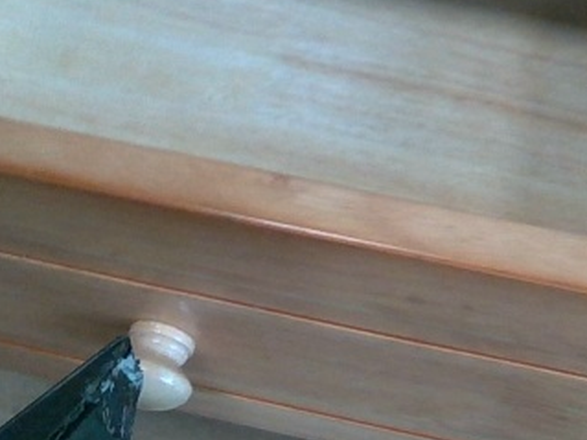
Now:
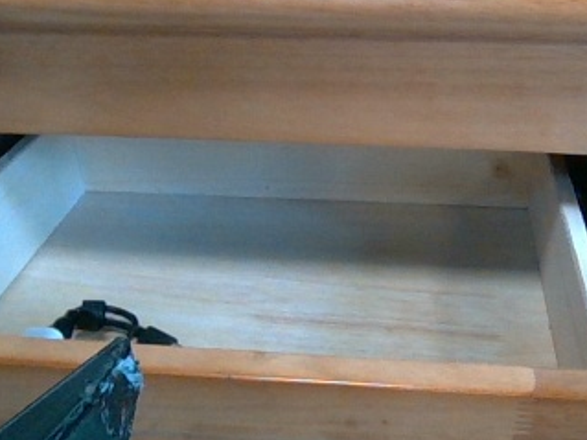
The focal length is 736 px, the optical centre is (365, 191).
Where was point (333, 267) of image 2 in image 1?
[391, 0]
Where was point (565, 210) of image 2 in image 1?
out of view
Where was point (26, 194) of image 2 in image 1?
out of view
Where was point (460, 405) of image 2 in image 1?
out of view
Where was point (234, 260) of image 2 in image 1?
out of view
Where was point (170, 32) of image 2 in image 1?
out of view
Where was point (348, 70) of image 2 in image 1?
out of view
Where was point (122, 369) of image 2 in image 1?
on the gripper
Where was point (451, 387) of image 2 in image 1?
out of view
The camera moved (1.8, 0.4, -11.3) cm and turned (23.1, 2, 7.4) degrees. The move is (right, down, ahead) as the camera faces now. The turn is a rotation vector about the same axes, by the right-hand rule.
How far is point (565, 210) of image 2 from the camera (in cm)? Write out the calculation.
Match in image 1: out of view, so can't triangulate
Depth ≈ 39.9 cm
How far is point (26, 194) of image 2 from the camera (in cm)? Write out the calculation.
Match in image 1: out of view, so can't triangulate
Depth ≈ 47.1 cm
